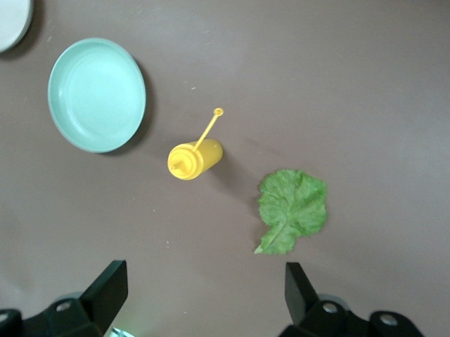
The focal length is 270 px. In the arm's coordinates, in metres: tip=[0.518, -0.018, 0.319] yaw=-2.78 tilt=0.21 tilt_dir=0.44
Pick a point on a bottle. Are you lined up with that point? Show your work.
Bottle: at (194, 158)
Going straight down, the gripper lands at: (257, 179)
Error right in the image: about -0.063 m
Error up in the image: about 0.052 m
Image right, in the arm's axes = (cos(yaw), sin(yaw)) = (cos(-2.78), sin(-2.78)) = (-0.935, -0.354)
Image up, in the arm's axes = (-sin(yaw), cos(yaw)) = (0.354, -0.935)
Move = error right * image right + error up * image up = -0.063 * (-0.935, -0.354) + 0.052 * (0.354, -0.935) = (0.077, -0.026) m
Target = tip + move = (0.518, -0.018) + (0.077, -0.026) = (0.595, -0.044) m
Distance to move = sqrt(0.077^2 + (-0.026)^2) = 0.081 m
Lined up (within 0.02 m)? 0.081 >= 0.02, so no
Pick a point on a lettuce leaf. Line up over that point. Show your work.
Lettuce leaf: at (291, 207)
Going straight down, the gripper lands at: (257, 179)
Error right in the image: about 0.059 m
Error up in the image: about -0.045 m
Image right, in the arm's axes = (cos(yaw), sin(yaw)) = (cos(-2.78), sin(-2.78)) = (-0.935, -0.354)
Image up, in the arm's axes = (-sin(yaw), cos(yaw)) = (0.354, -0.935)
Move = error right * image right + error up * image up = 0.059 * (-0.935, -0.354) + (-0.045) * (0.354, -0.935) = (-0.071, 0.021) m
Target = tip + move = (0.518, -0.018) + (-0.071, 0.021) = (0.447, 0.003) m
Distance to move = sqrt((-0.071)^2 + 0.021^2) = 0.074 m
Lined up before the move (within 0.02 m)? 0.074 >= 0.02, so no
